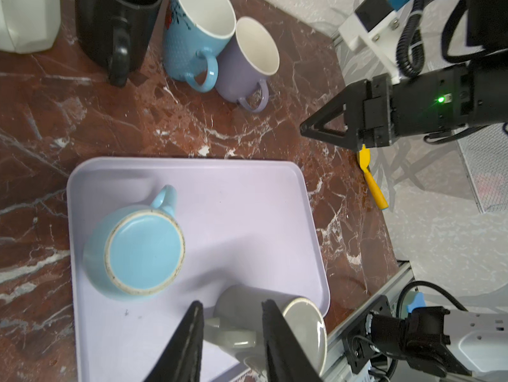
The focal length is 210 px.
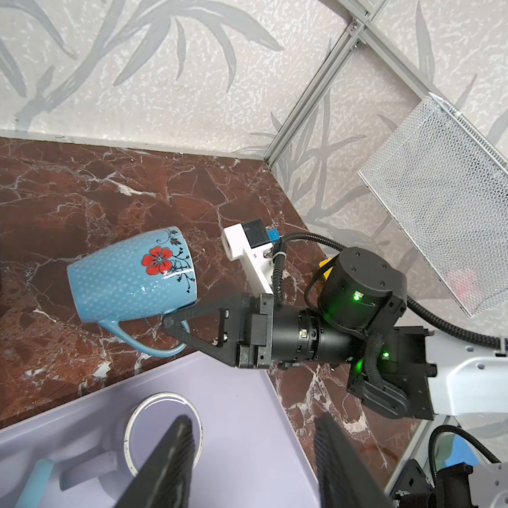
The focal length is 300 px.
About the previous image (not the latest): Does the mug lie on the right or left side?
left
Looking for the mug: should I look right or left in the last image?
left
